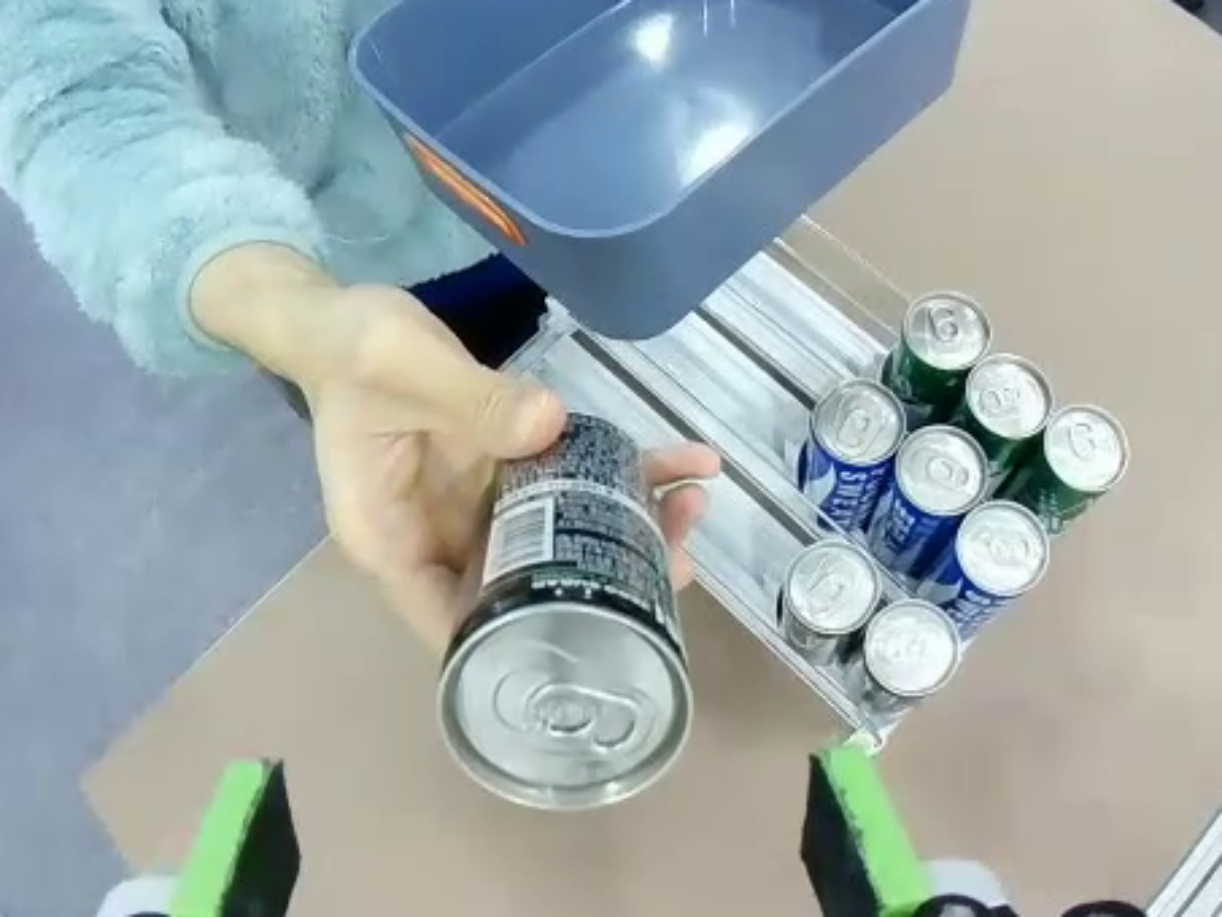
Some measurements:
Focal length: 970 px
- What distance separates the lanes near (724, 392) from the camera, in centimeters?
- I'd estimate 68.0 cm.
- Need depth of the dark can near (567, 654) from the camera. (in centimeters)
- Estimated at 19.1 cm.
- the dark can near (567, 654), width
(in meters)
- Just about 0.048 m.
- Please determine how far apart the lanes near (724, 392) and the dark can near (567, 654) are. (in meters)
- About 0.513 m apart.
